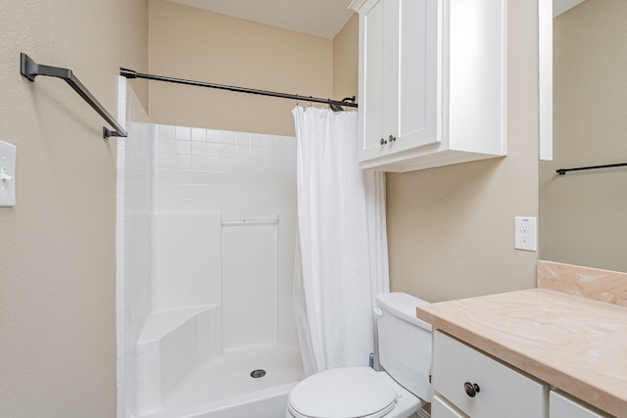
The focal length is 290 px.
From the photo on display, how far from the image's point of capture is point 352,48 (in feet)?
7.89

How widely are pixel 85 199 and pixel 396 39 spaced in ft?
4.40

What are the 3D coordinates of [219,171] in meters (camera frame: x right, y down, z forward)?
(-0.75, -0.30, 2.33)

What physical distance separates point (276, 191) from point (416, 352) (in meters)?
1.66

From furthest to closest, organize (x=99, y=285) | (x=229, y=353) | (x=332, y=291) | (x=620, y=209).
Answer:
(x=229, y=353) > (x=332, y=291) > (x=99, y=285) > (x=620, y=209)

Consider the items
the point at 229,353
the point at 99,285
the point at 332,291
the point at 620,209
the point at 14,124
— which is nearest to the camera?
the point at 14,124

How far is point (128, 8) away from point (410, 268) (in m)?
2.11

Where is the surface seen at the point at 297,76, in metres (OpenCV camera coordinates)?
(-0.15, -1.21, 2.65)

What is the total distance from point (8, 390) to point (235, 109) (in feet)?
7.36

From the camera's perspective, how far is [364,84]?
1.49 metres

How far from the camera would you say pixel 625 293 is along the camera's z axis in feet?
2.66

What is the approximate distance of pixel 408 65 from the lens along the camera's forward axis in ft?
3.90

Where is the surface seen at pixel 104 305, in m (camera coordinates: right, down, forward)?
(-0.83, 0.39, 1.16)

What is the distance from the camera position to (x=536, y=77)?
1.03 m

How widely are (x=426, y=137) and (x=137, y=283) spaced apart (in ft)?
5.59

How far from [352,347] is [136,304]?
1.25 meters

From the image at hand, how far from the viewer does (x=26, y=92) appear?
621 mm

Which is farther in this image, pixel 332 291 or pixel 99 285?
pixel 332 291

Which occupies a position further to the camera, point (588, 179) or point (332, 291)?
point (332, 291)

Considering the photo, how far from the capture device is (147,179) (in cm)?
200

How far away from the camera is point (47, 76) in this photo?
2.30 ft

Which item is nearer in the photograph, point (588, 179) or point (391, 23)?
point (588, 179)

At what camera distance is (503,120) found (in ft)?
3.64
